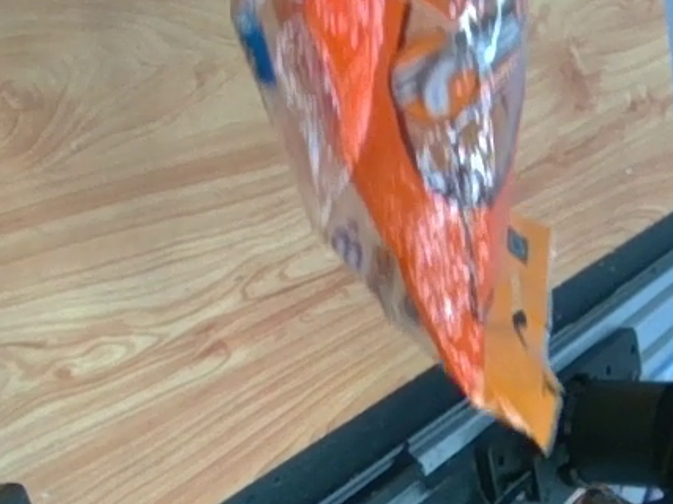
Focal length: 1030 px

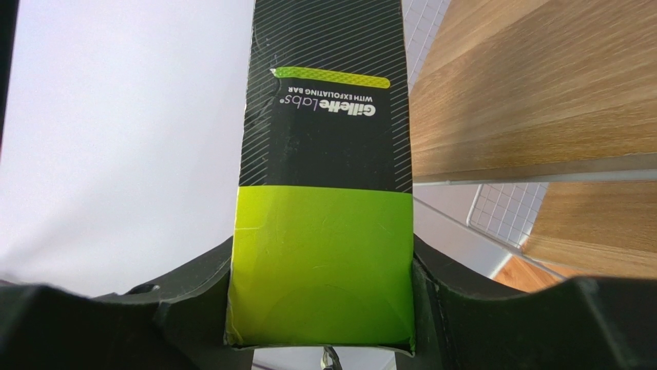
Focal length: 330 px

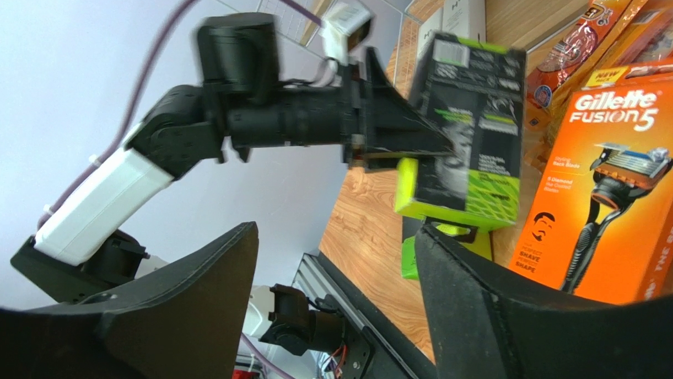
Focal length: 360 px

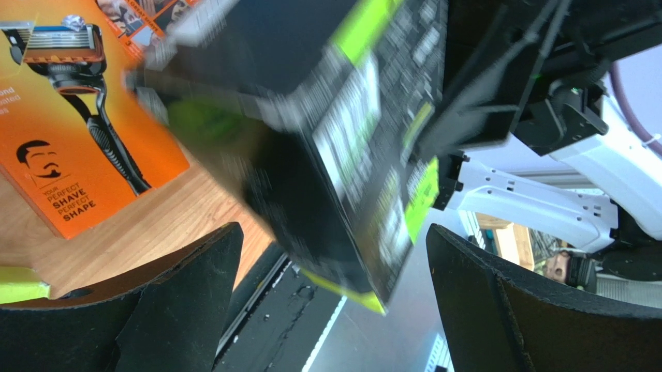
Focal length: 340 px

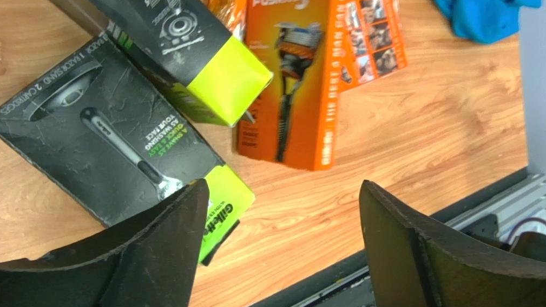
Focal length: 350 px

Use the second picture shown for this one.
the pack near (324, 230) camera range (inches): 3.8
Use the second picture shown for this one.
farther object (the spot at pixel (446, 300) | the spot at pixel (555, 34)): spot at pixel (555, 34)
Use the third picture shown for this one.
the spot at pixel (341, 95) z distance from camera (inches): 12.6
